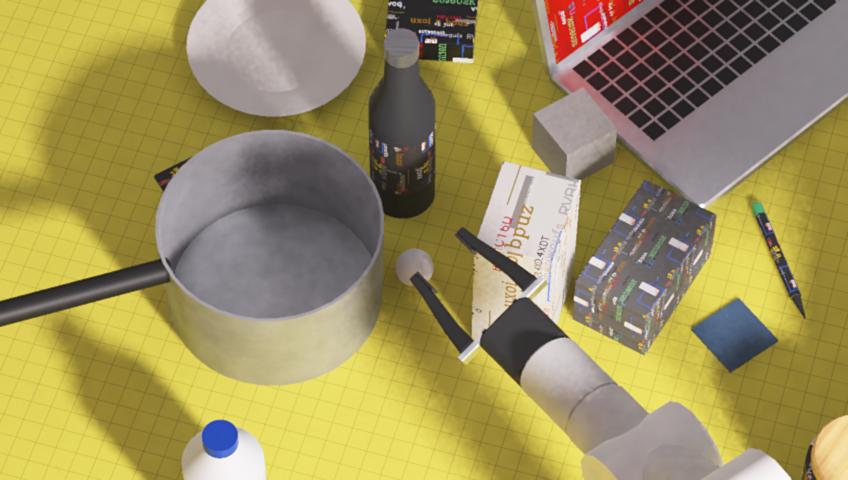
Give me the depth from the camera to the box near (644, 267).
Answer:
~8.6 feet.
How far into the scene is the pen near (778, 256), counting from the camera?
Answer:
~8.8 feet.
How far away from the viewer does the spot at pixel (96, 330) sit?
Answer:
~8.7 feet.
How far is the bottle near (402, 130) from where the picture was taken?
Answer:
~8.6 feet.
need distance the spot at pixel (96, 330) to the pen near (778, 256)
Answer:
~2.0 feet.
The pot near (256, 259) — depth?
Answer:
~8.9 feet.
